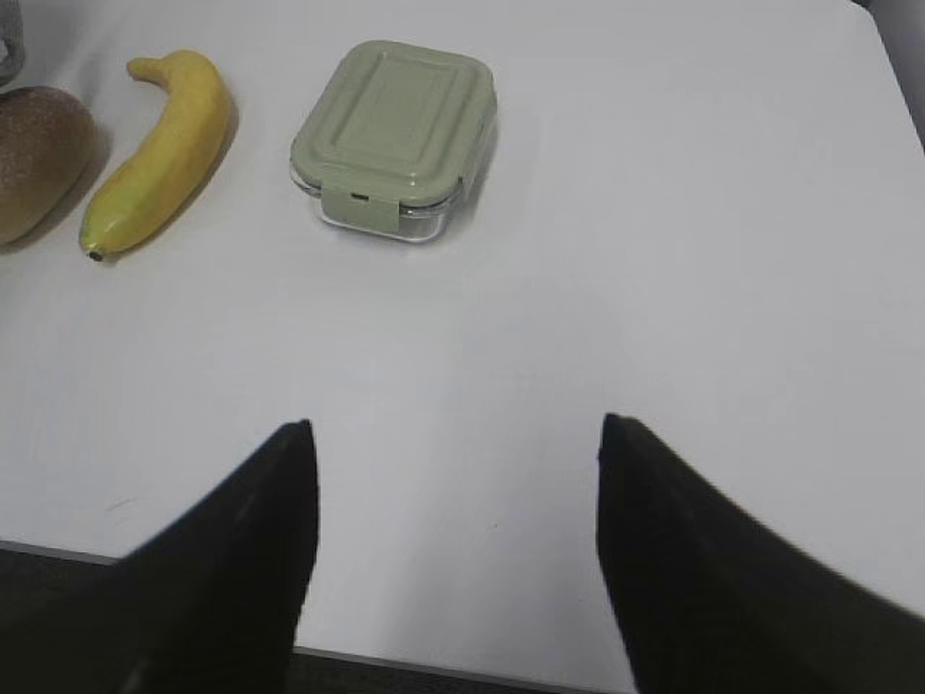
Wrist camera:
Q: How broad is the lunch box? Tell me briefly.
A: Somewhere near 11.1 cm.
